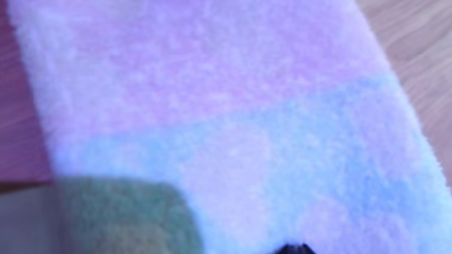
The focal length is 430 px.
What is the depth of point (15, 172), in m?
0.120
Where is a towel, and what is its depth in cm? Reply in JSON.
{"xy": [229, 120], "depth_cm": 14.3}
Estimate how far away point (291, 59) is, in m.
0.159
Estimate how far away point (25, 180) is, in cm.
12.0
